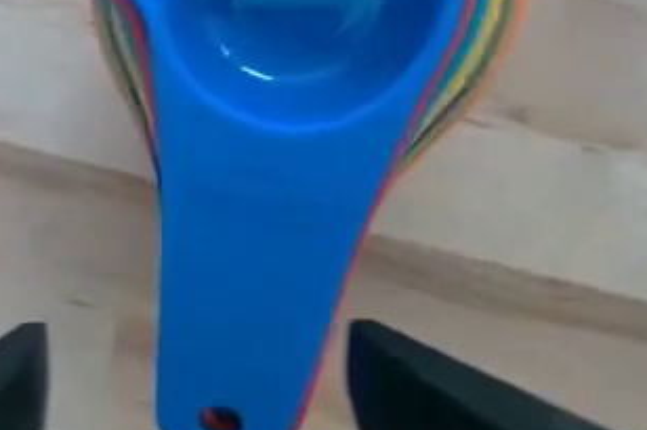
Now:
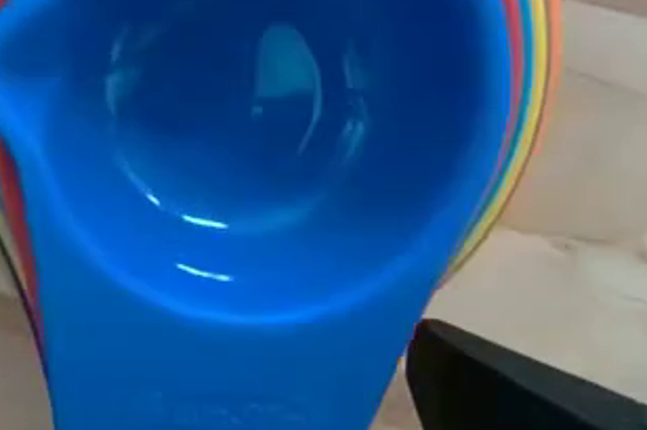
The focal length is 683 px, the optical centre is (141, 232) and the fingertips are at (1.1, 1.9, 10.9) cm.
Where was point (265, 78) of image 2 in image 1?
out of view
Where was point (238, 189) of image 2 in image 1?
[289, 53]
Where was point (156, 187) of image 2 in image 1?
[233, 50]
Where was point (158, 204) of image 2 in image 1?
[232, 61]
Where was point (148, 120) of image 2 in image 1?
[233, 6]
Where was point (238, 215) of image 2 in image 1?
[284, 71]
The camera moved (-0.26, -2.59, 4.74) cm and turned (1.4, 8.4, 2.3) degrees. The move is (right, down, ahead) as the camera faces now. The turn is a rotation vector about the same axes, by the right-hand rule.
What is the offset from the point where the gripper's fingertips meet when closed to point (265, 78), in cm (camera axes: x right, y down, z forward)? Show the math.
In image 1: out of view, so can't triangulate
Estimated depth ≈ 9.0 cm
Right of the camera = (x − centre x) × depth ÷ focal length = (265 − 141) × 9.0 ÷ 683 = 1.6 cm
Down from the camera = (y − centre y) × depth ÷ focal length = (78 − 232) × 9.0 ÷ 683 = -2.0 cm
Offset = (right, down, depth) − fingertips = (1.6, -2.0, 9.0) − (1.1, 1.9, 10.9) = (0.5, -3.9, -1.9) cm
If I closed now, would that point be between the fingertips? no
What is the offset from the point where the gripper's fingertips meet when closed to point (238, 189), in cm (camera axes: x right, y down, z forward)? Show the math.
In image 1: (289, 53)
Lens distortion: small
Corrected for the turn = (289, 53) rotated by (-1.4, -8.4, -2.3) degrees = (179, 70)
Disparity in y = 70 − 189 = -119 px
Pixels from centre = 70 − 232 = -162 px
Depth = (focal length × move down − pixels from centre × move ahead) ÷ disparity = (683 × (-2.59) − (-162) × 4.74) ÷ (-119) = (-1768.97 − (-767.88)) ÷ (-119) = -1001.09 ÷ (-119) = 8.4 cm
Right of the camera = (x − centre x) × depth ÷ focal length = (238 − 141) × 8.4 ÷ 683 = 1.2 cm
Down from the camera = (y − centre y) × depth ÷ focal length = (189 − 232) × 8.4 ÷ 683 = -0.5 cm
Offset = (right, down, depth) − fingertips = (1.2, -0.5, 8.4) − (1.1, 1.9, 10.9) = (0.1, -2.4, -2.5) cm
If I closed now, would that point be between the fingertips? no
